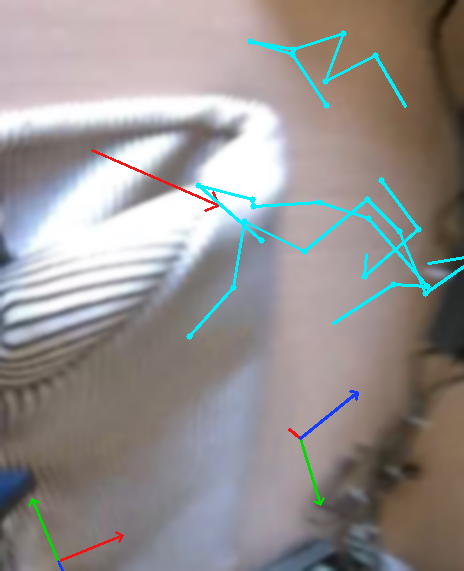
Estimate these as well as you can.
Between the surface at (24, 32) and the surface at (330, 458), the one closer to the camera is the surface at (24, 32).
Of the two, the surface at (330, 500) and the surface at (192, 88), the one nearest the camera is the surface at (192, 88).
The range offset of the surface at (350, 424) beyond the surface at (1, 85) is 26.1 centimetres.
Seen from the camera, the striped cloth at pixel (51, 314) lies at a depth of 13.0 centimetres.
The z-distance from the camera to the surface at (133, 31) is 16.7 centimetres.
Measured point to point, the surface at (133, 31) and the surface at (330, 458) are 37.3 centimetres apart.
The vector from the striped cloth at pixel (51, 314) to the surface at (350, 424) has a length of 33.6 centimetres.
